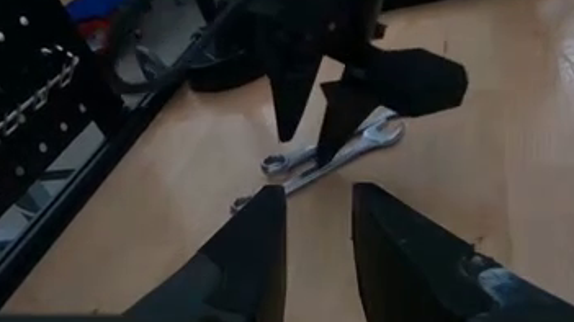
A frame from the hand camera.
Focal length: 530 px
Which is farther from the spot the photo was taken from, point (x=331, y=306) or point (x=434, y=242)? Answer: point (x=331, y=306)
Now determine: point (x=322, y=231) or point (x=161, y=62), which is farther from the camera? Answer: point (x=161, y=62)
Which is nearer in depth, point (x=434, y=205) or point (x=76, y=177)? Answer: point (x=434, y=205)
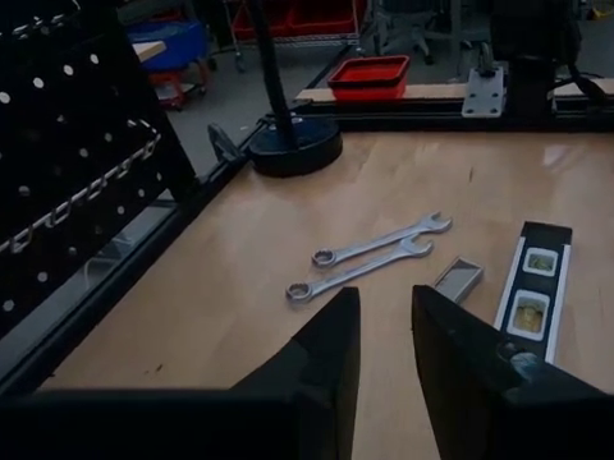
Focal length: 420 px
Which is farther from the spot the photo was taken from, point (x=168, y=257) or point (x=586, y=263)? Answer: point (x=168, y=257)
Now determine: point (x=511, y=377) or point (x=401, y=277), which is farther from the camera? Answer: point (x=401, y=277)
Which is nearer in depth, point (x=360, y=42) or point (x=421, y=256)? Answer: point (x=421, y=256)
